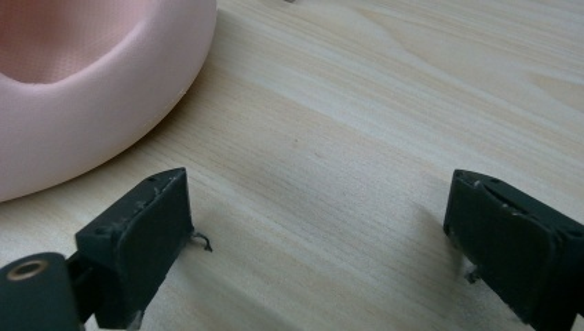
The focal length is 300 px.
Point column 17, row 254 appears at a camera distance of 10.7 centimetres.
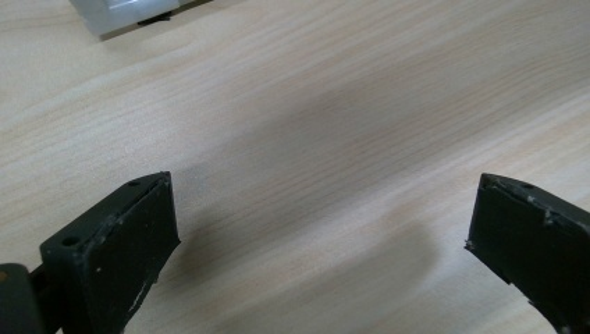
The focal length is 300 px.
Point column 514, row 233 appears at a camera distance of 7.3 centimetres.
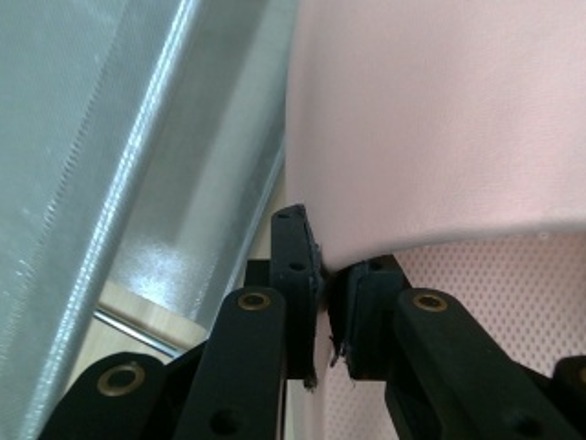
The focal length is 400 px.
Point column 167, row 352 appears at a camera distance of 31.3 centimetres.
